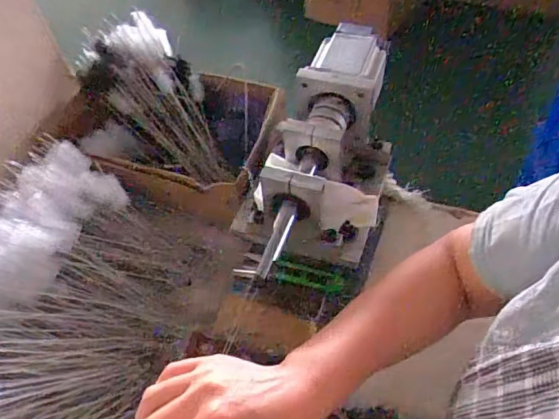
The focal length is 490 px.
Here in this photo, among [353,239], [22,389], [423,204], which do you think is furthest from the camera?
[423,204]

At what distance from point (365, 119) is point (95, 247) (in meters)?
0.334

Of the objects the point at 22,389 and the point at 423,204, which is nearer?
the point at 22,389

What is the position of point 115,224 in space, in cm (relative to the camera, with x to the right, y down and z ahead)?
(-18.7, 1.7, 55.7)

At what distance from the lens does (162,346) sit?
523 millimetres

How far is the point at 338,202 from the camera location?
530 millimetres

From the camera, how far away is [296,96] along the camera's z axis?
0.547 meters

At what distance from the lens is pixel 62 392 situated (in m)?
0.435

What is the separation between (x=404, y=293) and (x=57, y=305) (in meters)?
0.329

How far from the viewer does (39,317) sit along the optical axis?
0.458m

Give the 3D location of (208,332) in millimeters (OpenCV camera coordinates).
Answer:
(-71, 123, 488)

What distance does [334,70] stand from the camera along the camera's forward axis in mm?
539

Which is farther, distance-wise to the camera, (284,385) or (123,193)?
(123,193)

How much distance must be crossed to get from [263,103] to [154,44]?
17.0 cm

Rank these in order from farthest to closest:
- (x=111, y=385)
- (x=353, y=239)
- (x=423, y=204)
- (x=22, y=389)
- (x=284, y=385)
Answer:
(x=423, y=204) > (x=353, y=239) > (x=111, y=385) > (x=22, y=389) > (x=284, y=385)

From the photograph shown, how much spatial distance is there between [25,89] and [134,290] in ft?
0.939

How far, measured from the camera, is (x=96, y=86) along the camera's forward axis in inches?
25.69

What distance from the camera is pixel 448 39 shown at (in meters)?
0.503

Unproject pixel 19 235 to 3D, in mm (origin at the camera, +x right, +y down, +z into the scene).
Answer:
(-250, 25, 469)

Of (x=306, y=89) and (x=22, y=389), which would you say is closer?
(x=22, y=389)

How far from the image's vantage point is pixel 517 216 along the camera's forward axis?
1.152ft

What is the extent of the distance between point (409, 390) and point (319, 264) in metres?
0.158

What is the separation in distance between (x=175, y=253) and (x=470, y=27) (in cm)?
40.4
